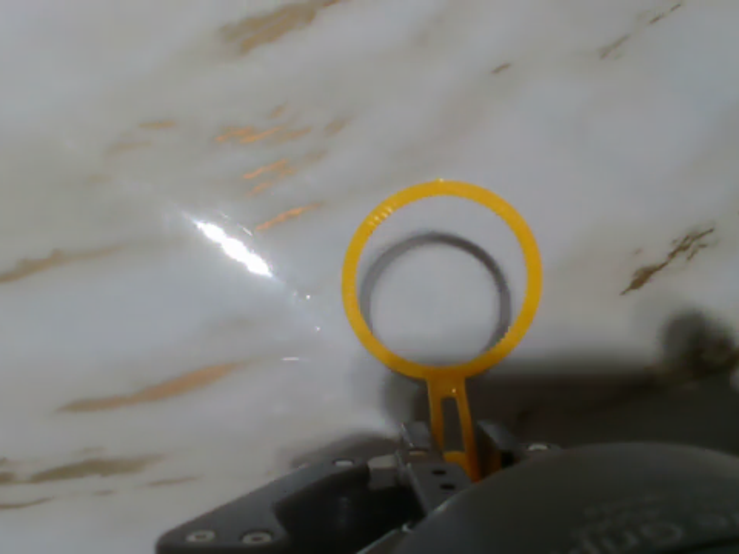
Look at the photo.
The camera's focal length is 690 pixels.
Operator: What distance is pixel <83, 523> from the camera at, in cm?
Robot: 27 cm
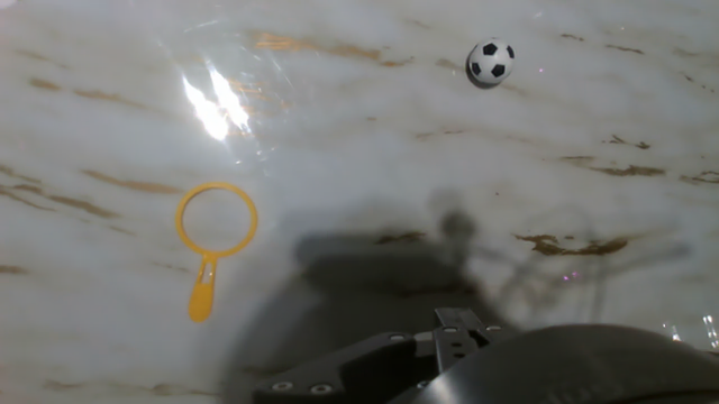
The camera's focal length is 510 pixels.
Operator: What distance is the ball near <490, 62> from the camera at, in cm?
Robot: 40 cm
